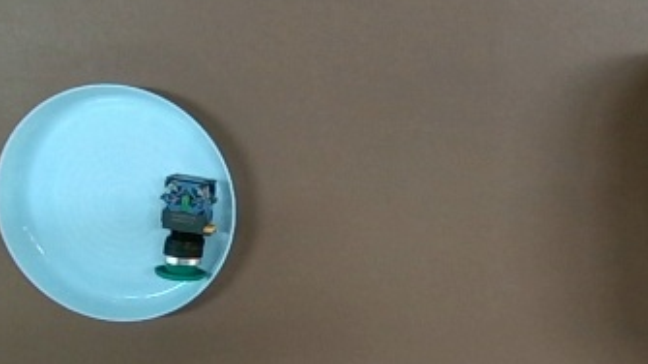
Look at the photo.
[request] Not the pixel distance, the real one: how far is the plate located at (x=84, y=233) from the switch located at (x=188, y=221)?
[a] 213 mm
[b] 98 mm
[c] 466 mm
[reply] b
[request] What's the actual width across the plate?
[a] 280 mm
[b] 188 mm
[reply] b
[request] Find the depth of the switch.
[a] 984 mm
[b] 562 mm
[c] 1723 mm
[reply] b
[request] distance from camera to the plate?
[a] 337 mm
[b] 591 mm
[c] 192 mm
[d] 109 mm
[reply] b
